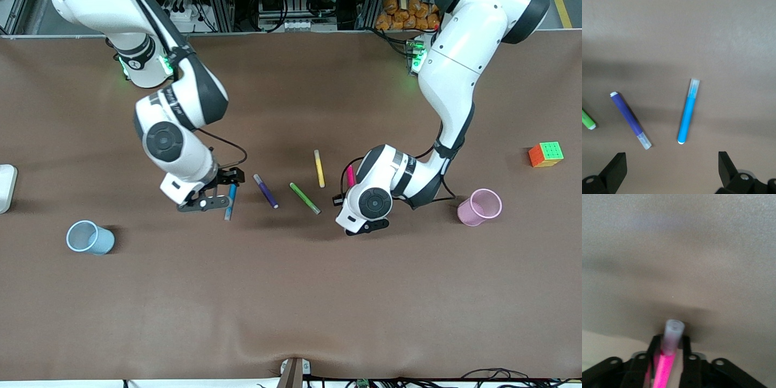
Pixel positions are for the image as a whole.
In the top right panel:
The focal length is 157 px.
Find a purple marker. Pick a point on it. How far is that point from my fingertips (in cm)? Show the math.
Where the fingertips would meet: pixel (672, 154), depth: about 16.4 cm
Purple marker: pixel (630, 120), depth: about 30.6 cm
Ahead = object depth - fingertip depth = 30.6 - 16.4 = 14.2 cm
Right of the fingertips: about -9.1 cm
Down from the fingertips: about -1.5 cm
Total distance = sqrt(ahead^2 + right^2 + down^2) = sqrt(14.2^2 + (-9.1)^2 + (-1.5)^2) = 16.9 cm
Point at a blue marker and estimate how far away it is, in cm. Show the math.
Pixel: (688, 112)
Opposite edges: (680, 144), (695, 79)
Apparent span = sqrt((695 - 680)^2 + (144 - 79)^2) = 67 px
Actual span: about 13.2 cm
Distance from the camera = focal length * actual span / apparent span = 157 * 13.2 / 67 = 30.9 cm
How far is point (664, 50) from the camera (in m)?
0.279
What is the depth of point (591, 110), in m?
0.319
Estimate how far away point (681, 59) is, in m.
0.281
